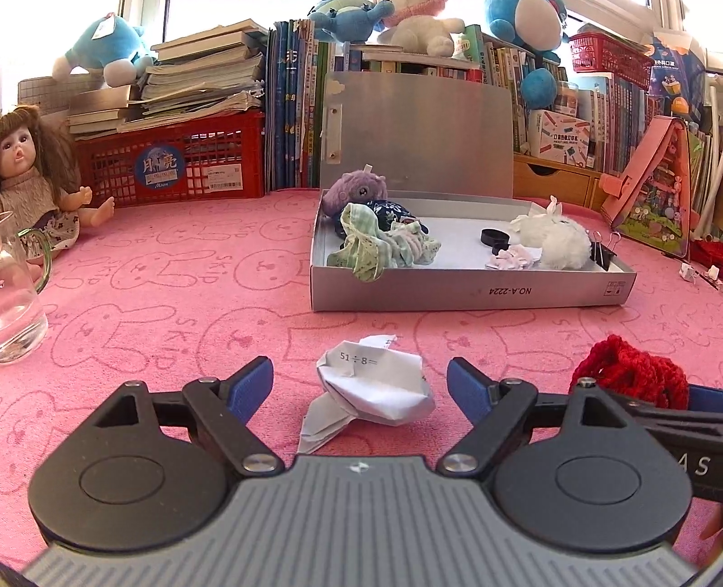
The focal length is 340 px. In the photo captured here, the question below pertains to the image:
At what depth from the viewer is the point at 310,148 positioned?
0.504m

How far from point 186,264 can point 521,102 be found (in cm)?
62.3

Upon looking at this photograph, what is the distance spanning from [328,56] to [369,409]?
0.532 metres

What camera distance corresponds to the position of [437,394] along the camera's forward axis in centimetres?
17.1

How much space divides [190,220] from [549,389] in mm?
441

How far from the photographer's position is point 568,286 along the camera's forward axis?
237mm

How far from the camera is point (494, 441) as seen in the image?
66 mm

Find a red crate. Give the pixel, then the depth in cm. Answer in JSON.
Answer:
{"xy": [171, 158], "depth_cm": 47.0}

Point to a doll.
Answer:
[32, 176]

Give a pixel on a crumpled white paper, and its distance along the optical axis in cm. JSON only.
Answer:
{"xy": [374, 382], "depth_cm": 13.6}

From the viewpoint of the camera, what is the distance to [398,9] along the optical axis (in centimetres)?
47.8

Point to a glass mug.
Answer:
(17, 297)

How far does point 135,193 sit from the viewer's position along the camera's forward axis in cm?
48.6

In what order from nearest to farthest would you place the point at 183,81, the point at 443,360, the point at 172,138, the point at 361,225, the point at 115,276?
the point at 443,360, the point at 361,225, the point at 115,276, the point at 183,81, the point at 172,138

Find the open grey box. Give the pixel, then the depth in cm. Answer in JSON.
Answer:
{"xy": [470, 289], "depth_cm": 23.2}

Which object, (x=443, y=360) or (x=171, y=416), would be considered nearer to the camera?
(x=171, y=416)

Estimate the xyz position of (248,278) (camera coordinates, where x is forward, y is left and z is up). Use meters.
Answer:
(0.273, 0.094, 0.005)

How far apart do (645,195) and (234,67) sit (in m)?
0.708

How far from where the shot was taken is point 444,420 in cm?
15.5

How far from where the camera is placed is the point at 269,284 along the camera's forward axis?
267 mm

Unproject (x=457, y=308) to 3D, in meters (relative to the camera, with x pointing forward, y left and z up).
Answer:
(0.240, -0.070, -0.017)

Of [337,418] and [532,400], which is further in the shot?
[337,418]
